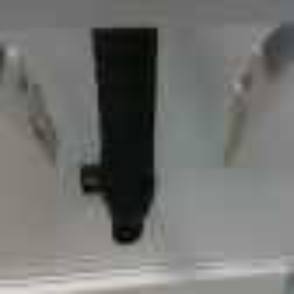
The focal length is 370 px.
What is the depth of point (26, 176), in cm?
29.3
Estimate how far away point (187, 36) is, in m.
0.261
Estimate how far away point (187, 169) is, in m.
0.309
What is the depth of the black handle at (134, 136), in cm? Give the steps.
True size ≈ 2.7 cm
Edge pixels: (103, 136), (152, 136)
Size in pixels = 152 - 103 = 49 px
Depth = focal length × true size / size in pixels = 370 × 2.7 / 49 = 20.4 cm
